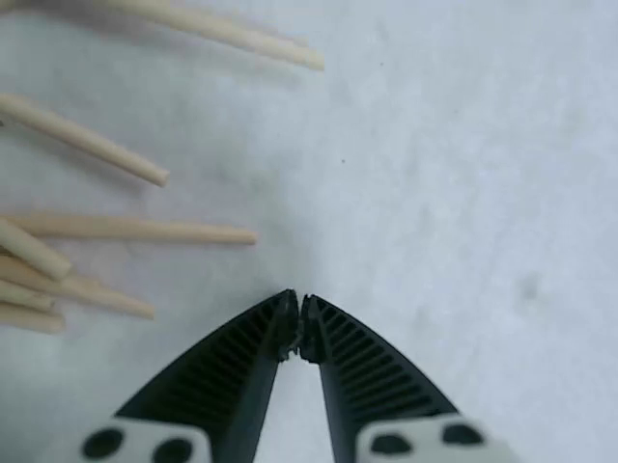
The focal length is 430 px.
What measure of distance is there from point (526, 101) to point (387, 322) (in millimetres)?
78

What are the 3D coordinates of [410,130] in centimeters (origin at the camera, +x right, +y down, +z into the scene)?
(2.7, -3.0, 12.7)

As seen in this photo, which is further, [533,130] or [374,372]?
[533,130]

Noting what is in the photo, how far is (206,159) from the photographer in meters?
0.121

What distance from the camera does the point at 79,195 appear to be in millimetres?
118

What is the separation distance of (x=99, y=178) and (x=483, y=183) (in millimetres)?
110

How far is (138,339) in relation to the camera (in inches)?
4.97

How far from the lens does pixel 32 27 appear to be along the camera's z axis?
0.109 m

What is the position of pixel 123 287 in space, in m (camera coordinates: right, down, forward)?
(-0.056, 0.016, 0.124)

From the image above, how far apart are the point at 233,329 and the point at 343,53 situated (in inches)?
3.14

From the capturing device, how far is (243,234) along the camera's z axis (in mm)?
125

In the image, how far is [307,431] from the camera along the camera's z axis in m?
0.137

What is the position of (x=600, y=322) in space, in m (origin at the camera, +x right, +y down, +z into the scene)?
(0.094, 0.030, 0.146)

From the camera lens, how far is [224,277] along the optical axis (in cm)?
12.7

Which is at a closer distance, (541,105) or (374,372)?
(374,372)

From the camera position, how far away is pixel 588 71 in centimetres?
13.0

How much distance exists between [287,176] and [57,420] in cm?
9.8

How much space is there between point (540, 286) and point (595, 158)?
0.142 feet

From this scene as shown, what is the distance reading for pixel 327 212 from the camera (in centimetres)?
12.8

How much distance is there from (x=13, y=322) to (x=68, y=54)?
0.074 metres
